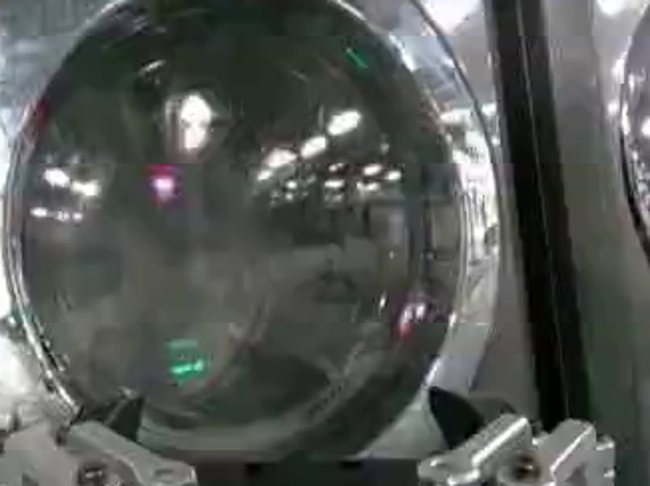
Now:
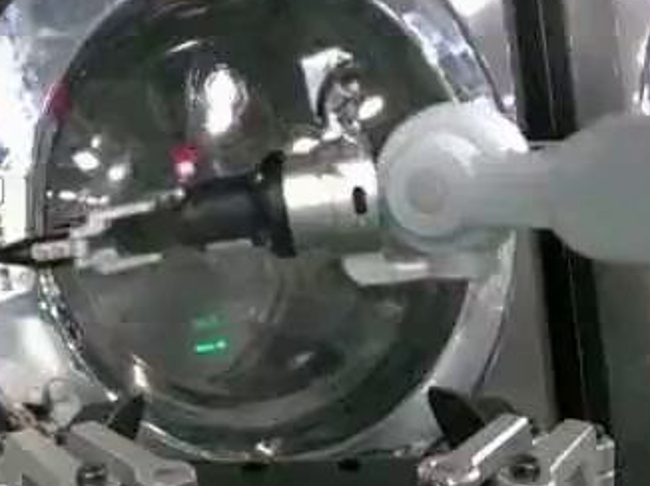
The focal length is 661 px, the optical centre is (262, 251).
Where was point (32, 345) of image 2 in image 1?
[0, 366]
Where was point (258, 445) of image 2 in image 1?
hidden
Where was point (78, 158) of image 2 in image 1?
[51, 175]
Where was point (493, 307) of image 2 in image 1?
[479, 324]
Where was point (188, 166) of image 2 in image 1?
[165, 183]
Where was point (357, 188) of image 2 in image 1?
moved
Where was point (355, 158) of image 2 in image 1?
moved
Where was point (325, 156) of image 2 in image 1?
moved
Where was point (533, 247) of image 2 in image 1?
[516, 264]
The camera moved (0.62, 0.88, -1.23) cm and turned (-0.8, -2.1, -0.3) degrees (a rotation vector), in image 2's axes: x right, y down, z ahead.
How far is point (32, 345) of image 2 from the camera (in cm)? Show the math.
In image 1: (0, 366)
Lens distortion: small
Without the rotation = (0, 366) rotated by (0.8, 2.1, 0.3) degrees = (28, 354)
Parallax in y = 354 - 345 = 9 px, too small to triangulate
Depth ≈ 52.7 cm
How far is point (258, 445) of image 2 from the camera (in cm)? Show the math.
In image 1: hidden, so can't triangulate
Depth ≈ 56.4 cm
